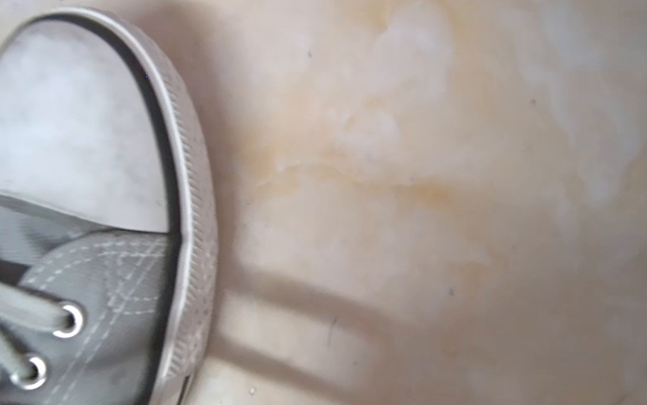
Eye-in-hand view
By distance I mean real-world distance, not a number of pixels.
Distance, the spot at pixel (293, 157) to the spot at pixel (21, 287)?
0.09 metres

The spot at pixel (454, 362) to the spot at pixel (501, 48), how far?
0.09 metres

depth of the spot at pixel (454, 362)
0.13 metres

